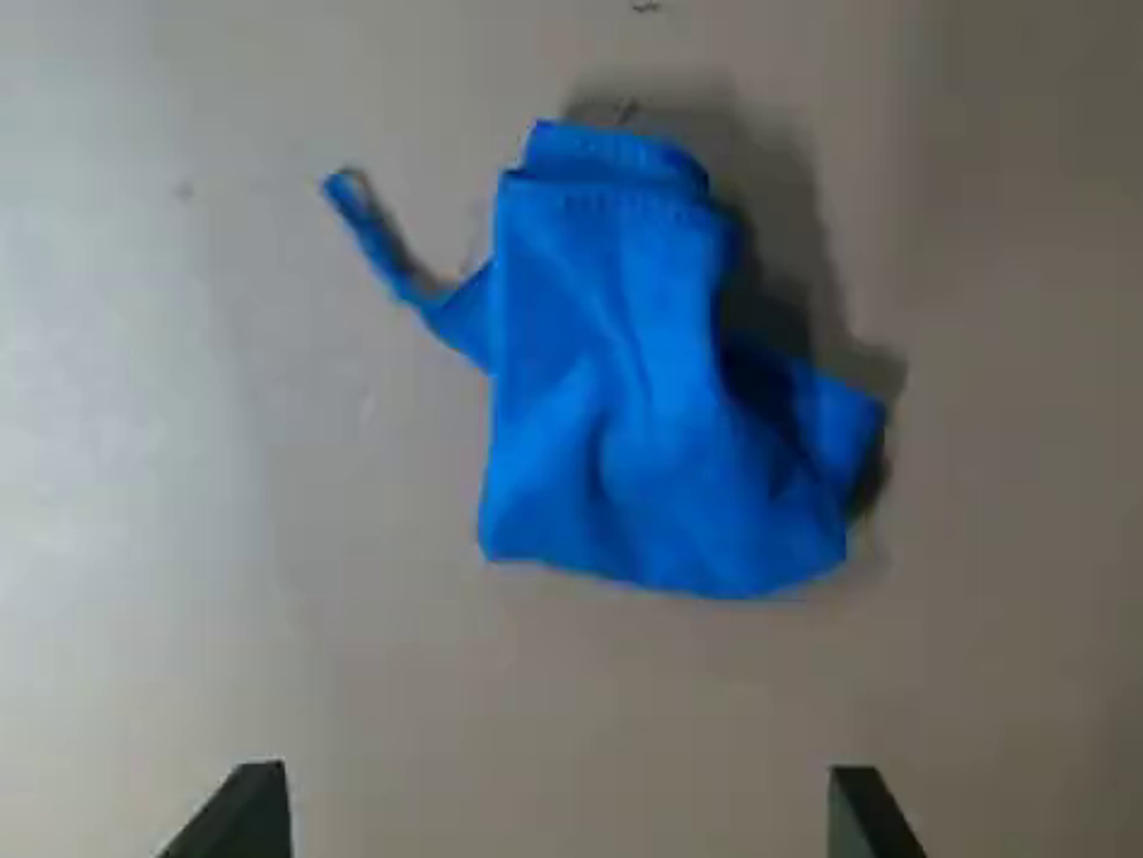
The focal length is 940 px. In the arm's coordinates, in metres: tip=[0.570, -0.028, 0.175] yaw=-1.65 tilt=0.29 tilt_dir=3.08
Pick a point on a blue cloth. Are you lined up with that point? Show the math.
Blue cloth: at (651, 409)
Where the gripper would land: (586, 451)
Error right in the picture: about 0.019 m
Error up in the picture: about 0.015 m
Picture right, in the arm's axes = (cos(yaw), sin(yaw)) = (cos(-1.65), sin(-1.65)) = (-0.079, -0.997)
Picture up, in the arm's axes = (-sin(yaw), cos(yaw)) = (0.997, -0.079)
Move = error right * picture right + error up * picture up = 0.019 * (-0.079, -0.997) + 0.015 * (0.997, -0.079) = (0.013, -0.020) m
Goal = tip + move = (0.570, -0.028) + (0.013, -0.020) = (0.583, -0.048) m
Length of the move = sqrt(0.013^2 + (-0.020)^2) = 0.024 m
Lined up (within 0.02 m)? 0.024 >= 0.02, so no
